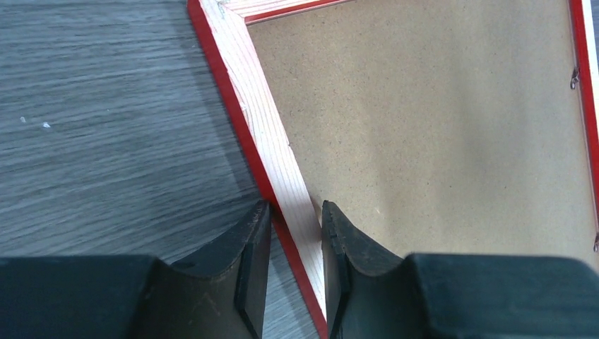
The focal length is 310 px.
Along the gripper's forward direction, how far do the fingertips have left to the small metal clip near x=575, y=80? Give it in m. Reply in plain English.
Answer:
The gripper's remaining advance to be level with the small metal clip near x=575, y=80 is 0.150 meters.
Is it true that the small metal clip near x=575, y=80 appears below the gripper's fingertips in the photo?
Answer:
No.
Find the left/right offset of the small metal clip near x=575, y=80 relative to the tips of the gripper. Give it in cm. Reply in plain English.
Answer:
The left-right offset of the small metal clip near x=575, y=80 with respect to the end effector is 24.6 centimeters to the right.
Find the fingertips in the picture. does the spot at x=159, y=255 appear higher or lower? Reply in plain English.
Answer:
In the picture, the spot at x=159, y=255 appears lower than the fingertips.
